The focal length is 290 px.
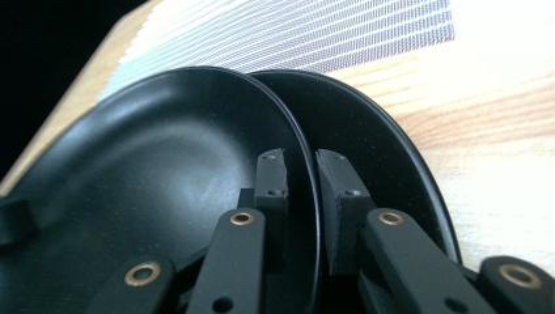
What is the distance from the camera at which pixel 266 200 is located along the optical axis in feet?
0.247

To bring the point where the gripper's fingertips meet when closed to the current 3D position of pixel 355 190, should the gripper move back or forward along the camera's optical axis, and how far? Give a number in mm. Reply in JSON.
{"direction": "back", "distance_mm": 37}

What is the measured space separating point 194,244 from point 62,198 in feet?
0.346

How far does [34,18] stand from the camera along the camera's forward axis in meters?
1.039

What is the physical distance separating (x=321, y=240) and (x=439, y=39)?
0.446ft

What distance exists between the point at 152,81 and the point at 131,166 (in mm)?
59

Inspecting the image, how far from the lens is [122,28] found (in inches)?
23.01

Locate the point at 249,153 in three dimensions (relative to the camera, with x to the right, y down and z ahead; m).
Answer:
(-0.015, -0.002, 0.151)

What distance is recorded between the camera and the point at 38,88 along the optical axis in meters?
1.063

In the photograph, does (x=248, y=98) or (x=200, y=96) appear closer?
(x=248, y=98)

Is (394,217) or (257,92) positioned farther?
(257,92)

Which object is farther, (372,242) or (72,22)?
(72,22)

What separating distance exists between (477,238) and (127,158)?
0.662 ft

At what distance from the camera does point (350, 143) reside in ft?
0.331

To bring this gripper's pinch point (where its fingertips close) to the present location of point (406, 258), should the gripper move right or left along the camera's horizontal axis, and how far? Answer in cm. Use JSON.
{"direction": "right", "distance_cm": 1.6}

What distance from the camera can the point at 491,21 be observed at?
14.3cm

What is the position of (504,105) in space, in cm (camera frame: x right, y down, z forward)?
(9.6, -2.2, 12.0)

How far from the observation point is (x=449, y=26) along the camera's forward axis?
15.5 centimetres

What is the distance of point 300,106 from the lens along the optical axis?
0.429ft

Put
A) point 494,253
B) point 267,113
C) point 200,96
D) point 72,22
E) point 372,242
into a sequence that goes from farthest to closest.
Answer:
point 72,22 > point 200,96 > point 267,113 > point 494,253 > point 372,242

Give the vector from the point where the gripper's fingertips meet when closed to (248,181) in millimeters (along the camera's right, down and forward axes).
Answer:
(-24, 6, 36)

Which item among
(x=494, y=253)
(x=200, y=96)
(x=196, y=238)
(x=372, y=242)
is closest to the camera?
(x=372, y=242)

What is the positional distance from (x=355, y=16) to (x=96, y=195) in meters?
0.218

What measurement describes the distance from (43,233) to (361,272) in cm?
20.2

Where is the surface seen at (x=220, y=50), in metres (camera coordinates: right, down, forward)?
(-0.057, -0.108, 0.288)

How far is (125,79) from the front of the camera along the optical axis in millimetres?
404

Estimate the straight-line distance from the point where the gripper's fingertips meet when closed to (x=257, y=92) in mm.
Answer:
47
